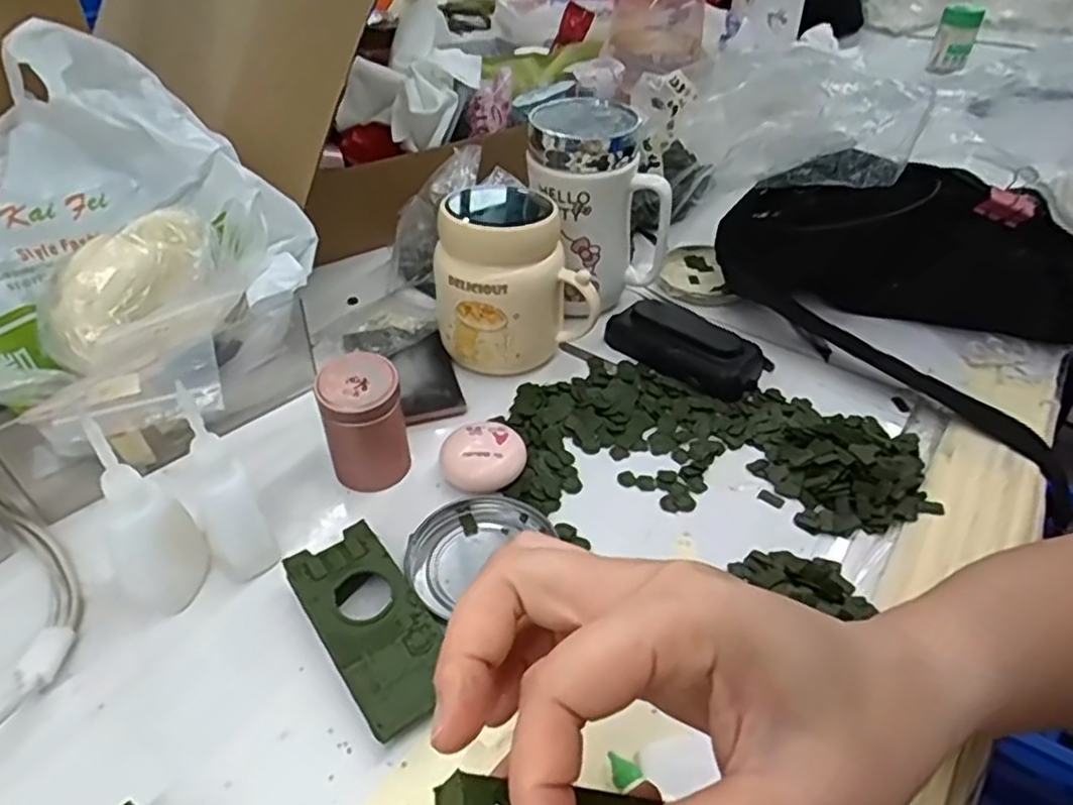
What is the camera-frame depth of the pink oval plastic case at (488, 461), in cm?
41.7
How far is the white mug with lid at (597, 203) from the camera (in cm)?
51.3
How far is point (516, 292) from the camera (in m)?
0.440
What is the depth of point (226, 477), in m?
0.333
